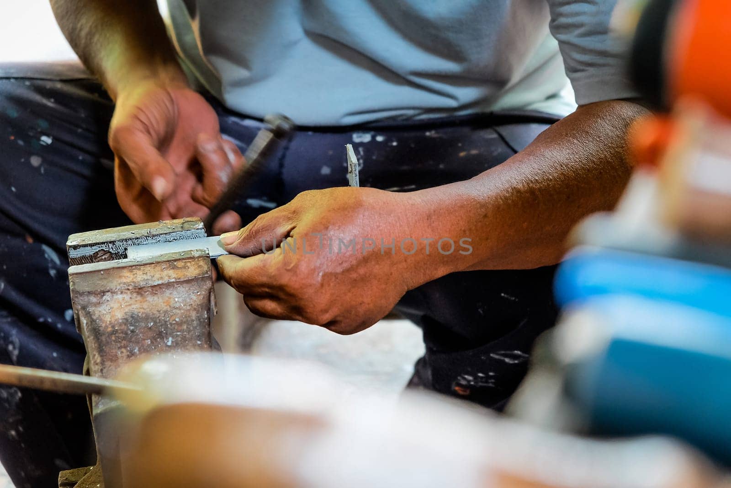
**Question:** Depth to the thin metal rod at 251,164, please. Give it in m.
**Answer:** About 0.604 metres.

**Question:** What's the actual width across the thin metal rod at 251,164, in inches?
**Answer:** Best guess: 0.6 inches.

